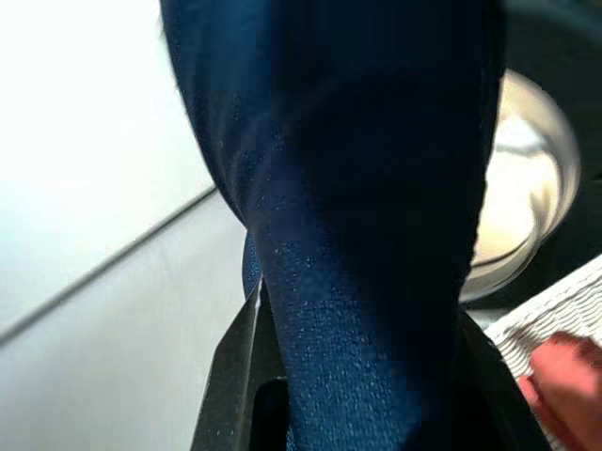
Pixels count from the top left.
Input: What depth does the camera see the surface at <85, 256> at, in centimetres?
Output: 162.6 centimetres
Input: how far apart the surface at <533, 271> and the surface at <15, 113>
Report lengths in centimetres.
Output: 167.4 centimetres
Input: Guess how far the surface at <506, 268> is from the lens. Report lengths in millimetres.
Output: 381 millimetres
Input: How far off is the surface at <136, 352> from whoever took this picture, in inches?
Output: 43.9 inches
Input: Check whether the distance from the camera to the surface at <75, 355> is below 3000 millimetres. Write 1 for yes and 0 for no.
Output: 1
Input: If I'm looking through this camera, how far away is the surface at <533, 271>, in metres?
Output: 0.375 metres
